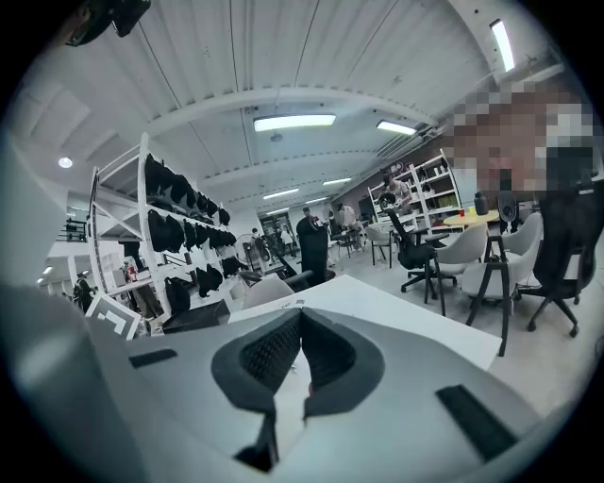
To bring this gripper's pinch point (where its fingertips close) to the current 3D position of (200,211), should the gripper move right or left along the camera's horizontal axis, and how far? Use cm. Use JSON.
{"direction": "left", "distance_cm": 114.7}

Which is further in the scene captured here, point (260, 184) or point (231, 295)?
point (260, 184)

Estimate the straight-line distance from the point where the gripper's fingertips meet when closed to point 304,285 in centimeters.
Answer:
88.5

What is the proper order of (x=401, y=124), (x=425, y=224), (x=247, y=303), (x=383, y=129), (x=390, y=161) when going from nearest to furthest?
1. (x=247, y=303)
2. (x=401, y=124)
3. (x=383, y=129)
4. (x=425, y=224)
5. (x=390, y=161)

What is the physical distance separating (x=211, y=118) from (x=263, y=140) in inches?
40.31

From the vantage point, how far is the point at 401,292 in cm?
139.6

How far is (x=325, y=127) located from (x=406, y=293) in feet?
9.830

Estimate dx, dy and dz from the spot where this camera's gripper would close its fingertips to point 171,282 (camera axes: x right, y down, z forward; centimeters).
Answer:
(-72.7, 19.0, 51.4)

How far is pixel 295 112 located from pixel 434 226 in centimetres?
400.5

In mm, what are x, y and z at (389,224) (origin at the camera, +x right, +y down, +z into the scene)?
(1534, -254, 2255)

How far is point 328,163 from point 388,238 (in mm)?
2798

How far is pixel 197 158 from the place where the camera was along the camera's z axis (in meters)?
2.001

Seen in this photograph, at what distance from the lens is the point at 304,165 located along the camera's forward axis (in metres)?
3.556

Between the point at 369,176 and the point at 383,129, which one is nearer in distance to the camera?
the point at 383,129

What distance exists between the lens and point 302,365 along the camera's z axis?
221mm

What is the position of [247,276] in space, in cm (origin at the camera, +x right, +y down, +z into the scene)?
(-82.0, 57.2, 206.6)

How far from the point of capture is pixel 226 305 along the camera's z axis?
1.733 feet

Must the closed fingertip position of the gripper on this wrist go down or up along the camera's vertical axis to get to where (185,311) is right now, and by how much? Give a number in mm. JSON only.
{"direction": "down", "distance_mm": 244}

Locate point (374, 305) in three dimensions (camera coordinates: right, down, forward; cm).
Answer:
(20.1, 18.2, 34.9)

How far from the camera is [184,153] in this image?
173.3cm

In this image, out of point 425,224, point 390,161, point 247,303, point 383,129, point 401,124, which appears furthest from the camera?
point 390,161

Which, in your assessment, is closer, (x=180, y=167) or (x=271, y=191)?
(x=180, y=167)

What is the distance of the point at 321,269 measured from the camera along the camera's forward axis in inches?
44.65

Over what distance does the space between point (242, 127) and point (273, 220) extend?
3.013m

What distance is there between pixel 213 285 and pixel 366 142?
4320 millimetres

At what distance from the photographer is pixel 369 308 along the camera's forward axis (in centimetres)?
34.4

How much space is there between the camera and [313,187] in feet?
15.503
